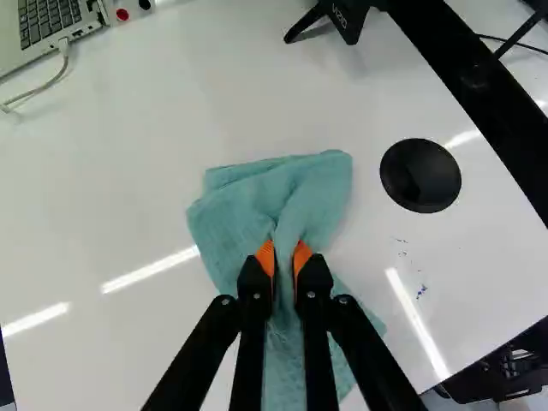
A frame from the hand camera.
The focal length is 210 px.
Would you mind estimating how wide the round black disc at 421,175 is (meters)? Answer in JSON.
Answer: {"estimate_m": 0.089}
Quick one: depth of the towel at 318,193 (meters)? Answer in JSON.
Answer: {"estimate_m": 0.196}
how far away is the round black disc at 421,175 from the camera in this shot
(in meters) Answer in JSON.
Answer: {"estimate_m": 0.226}
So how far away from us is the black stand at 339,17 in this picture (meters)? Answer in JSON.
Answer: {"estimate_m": 0.213}
